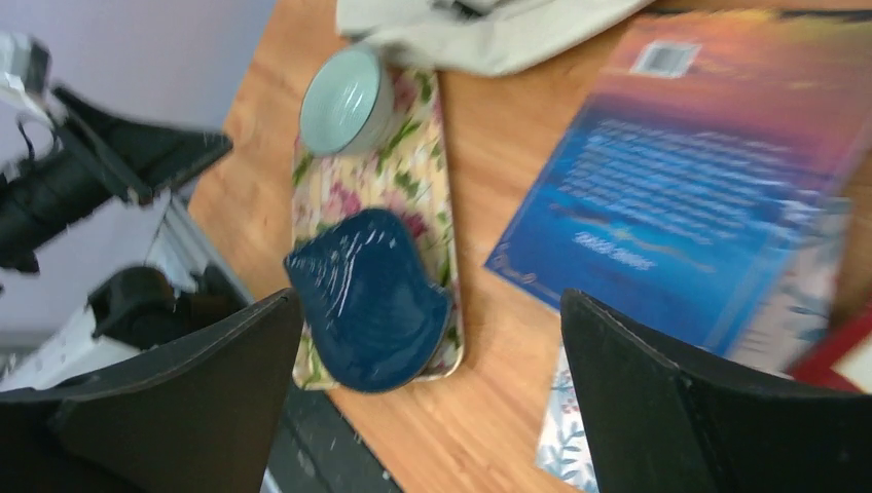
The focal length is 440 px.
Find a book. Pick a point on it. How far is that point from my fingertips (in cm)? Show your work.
Where the fingertips would meet: pixel (413, 297), depth ≈ 14.9 cm
Book: pixel (713, 144), depth ≈ 23.8 cm
Forward = object depth − fingertip depth = 23.8 − 14.9 = 8.9 cm
Right of the fingertips ≈ 15.9 cm
Down from the fingertips ≈ -7.2 cm
Total distance = √(forward² + right² + down²) = √(8.9² + 15.9² + (-7.2)²) = 19.6 cm
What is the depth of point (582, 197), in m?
0.275
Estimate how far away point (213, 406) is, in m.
0.086
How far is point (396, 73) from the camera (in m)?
0.467
